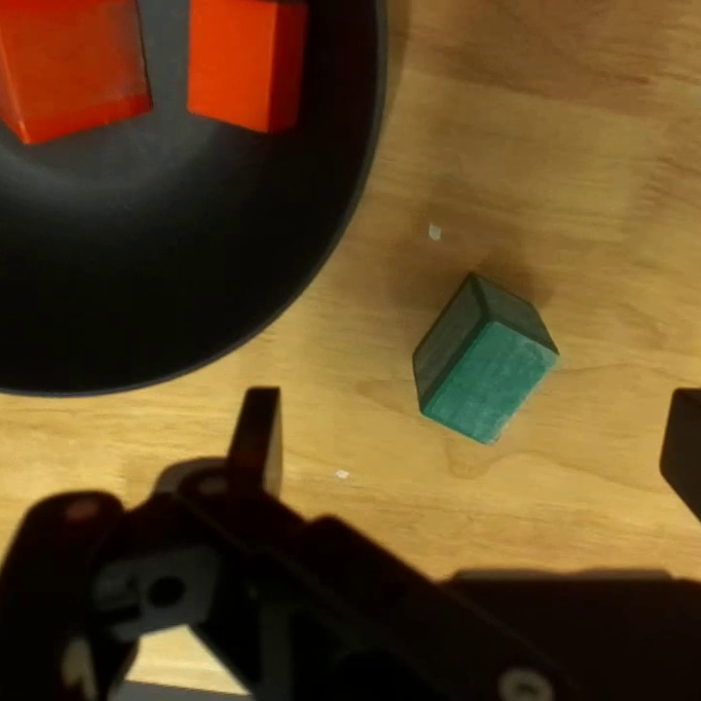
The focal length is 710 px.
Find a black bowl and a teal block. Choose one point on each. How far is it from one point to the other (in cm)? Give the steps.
Black bowl: at (0, 307), depth ≈ 20.9 cm
Teal block: at (491, 380), depth ≈ 22.2 cm
Gap in the image plane ≈ 14.8 cm
Depth gap = 22.2 - 20.9 = 1.3 cm
Straight-line distance = √(gap in the image plane² + depth gap²) = √(14.8² + 1.3²) = 14.9 cm
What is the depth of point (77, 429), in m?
0.28
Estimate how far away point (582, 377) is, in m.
0.27
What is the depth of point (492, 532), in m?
0.30
